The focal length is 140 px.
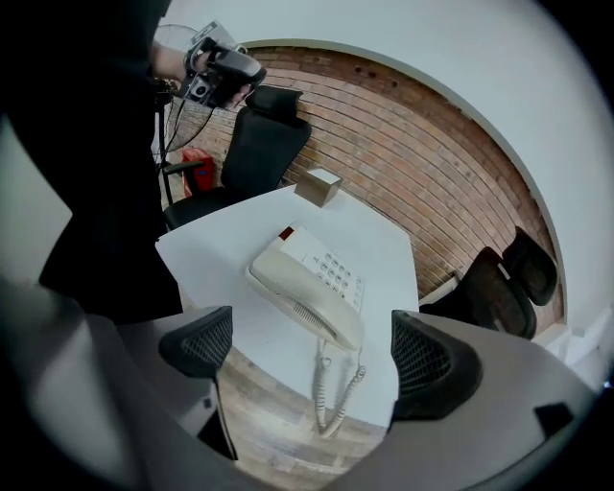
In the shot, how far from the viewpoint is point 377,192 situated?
73.8cm

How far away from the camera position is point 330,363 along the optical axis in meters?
0.185

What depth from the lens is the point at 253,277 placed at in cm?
18.9

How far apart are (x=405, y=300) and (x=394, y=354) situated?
380 millimetres

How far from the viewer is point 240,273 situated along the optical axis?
0.255 m

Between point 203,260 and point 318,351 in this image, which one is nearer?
point 318,351

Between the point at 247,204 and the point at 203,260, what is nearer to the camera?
the point at 203,260

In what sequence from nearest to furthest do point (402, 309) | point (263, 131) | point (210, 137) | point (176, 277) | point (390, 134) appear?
point (176, 277)
point (402, 309)
point (390, 134)
point (263, 131)
point (210, 137)

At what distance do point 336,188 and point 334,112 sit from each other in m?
0.452

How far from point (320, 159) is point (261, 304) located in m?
0.820

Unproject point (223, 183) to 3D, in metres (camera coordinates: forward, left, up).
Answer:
(0.931, 0.613, 0.422)

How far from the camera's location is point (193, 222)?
0.288 meters

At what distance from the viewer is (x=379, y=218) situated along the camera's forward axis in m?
0.706

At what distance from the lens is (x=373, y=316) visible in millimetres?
287

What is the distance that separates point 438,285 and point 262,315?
1.171 metres

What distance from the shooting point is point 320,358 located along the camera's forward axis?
0.197 metres

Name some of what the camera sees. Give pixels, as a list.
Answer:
- coiled cord (349, 391)
- handset (309, 309)

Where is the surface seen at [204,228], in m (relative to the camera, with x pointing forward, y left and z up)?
(0.291, 0.234, 0.030)
